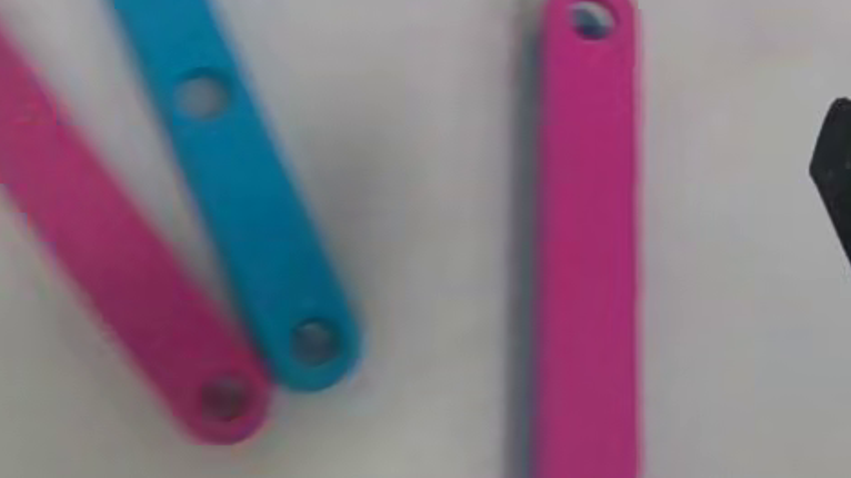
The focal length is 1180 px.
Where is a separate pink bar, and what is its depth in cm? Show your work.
Location: (586, 317)
Opposite edges: (531, 318), (639, 318)
Size in the image = 639 - 531 = 108 px
Physical size ≈ 2.1 cm
Depth = focal length × physical size / size in the image = 1180 × 2.1 / 108 = 22.9 cm
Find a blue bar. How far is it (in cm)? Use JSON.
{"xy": [202, 97], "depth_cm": 22.8}
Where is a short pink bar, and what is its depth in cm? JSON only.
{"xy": [35, 153], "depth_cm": 21.4}
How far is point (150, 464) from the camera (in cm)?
21.0
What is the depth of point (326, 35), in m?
0.237
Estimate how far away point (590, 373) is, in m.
0.221
